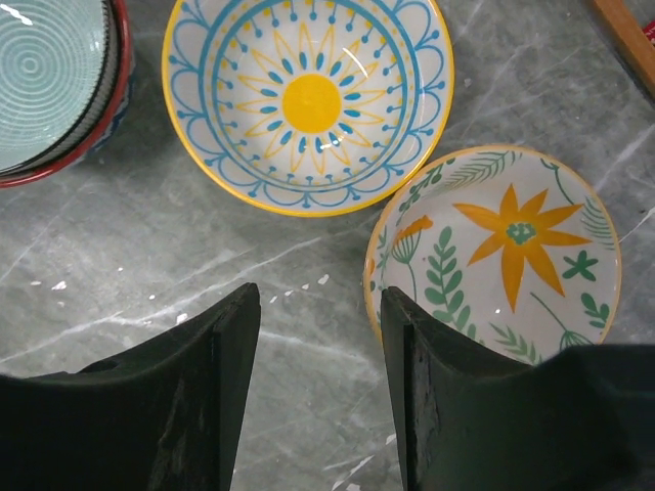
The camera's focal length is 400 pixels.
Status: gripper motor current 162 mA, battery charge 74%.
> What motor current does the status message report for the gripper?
162 mA
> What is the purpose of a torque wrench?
A torque wrench is used to tighten a fastener to a specified torque.
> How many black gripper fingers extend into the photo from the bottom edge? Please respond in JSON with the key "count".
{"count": 2}
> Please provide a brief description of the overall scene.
The photo looks down on decorated bowls resting on a grey, marble-like surface with pale veins. One bowl has a blue and yellow radiating pattern, another has an orange flower with green leaves, and stacked bowls are partly visible in the upper left corner. Black gripper parts extend into view from the bottom edge.
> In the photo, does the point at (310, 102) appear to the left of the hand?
yes
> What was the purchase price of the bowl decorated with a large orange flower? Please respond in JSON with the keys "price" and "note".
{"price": null, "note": "The price cannot be determined from the photo."}
